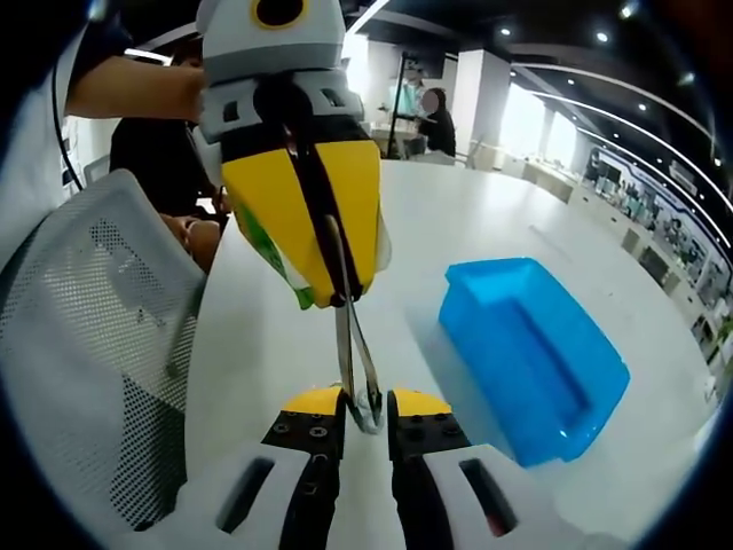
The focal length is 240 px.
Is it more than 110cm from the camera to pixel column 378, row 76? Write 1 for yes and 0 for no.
1
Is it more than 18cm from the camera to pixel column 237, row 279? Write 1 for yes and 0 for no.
1
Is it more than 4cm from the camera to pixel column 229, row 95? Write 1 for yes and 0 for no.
1
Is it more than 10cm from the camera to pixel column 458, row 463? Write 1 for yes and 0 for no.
0
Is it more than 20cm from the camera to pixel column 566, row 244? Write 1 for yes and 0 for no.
1
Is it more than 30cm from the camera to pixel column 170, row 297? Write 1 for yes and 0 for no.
0
